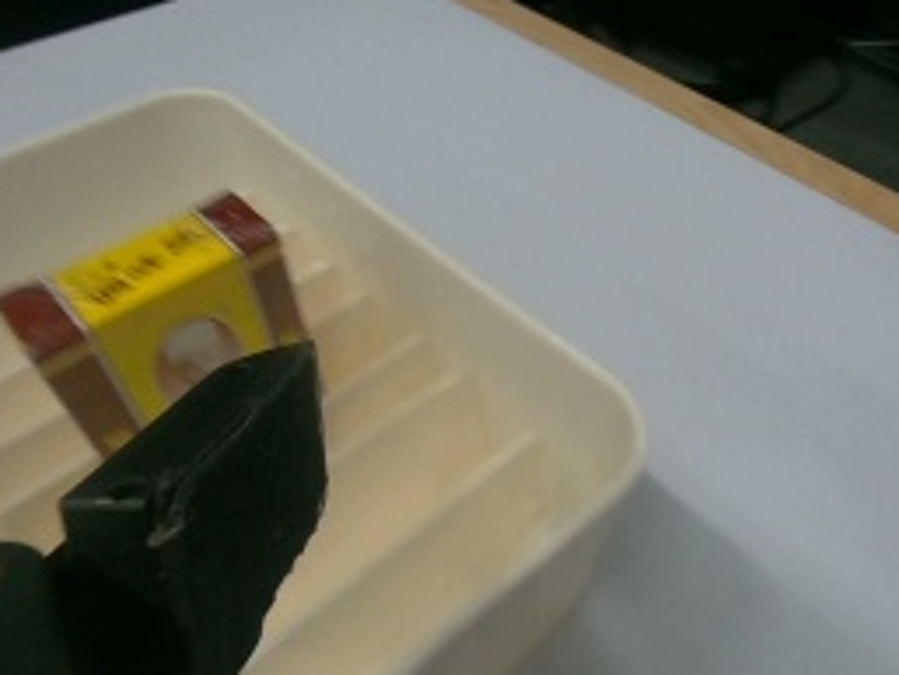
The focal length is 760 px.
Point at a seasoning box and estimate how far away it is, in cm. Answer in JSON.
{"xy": [176, 302], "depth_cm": 17.1}
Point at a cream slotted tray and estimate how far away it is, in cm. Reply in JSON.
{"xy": [484, 428], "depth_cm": 24.3}
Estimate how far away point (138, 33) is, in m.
0.500
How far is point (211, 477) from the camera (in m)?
0.068
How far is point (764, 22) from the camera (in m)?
1.489
